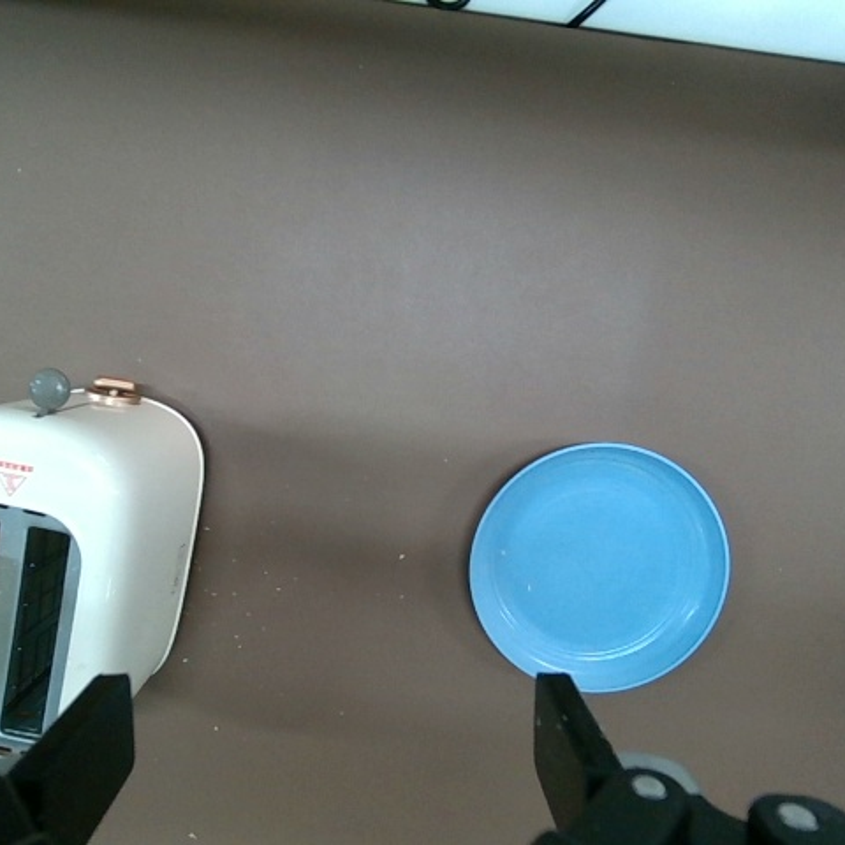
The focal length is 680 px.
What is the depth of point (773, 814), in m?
0.10
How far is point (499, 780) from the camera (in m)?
0.57
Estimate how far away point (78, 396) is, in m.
0.47
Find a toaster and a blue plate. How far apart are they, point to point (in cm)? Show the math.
Toaster: at (85, 476), depth ≈ 37.7 cm
Blue plate: at (602, 546), depth ≈ 53.7 cm
Offset across the image ≈ 34.6 cm
Depth offset = 53.7 − 37.7 = 16.0 cm
Straight-line distance = √(offset across the image² + depth offset²) = √(34.6² + 16.0²) = 38.1 cm
